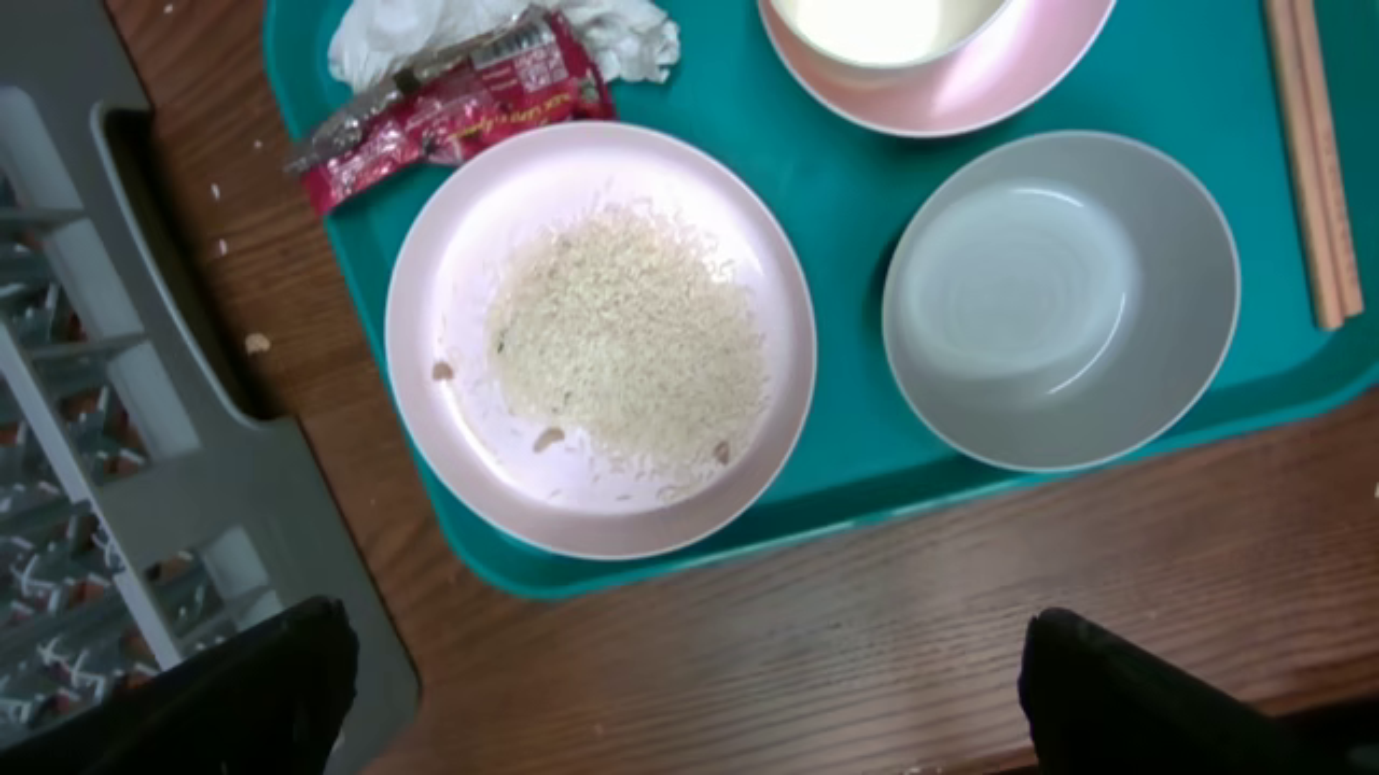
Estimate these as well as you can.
Question: Which side of the frame should the arm head for if it wants to avoid the red foil wrapper: right or left?
Answer: right

Question: If this photo were printed and then turned round through a half circle, which side would the white plate @ column 479, row 457 be on, left or right?
Answer: right

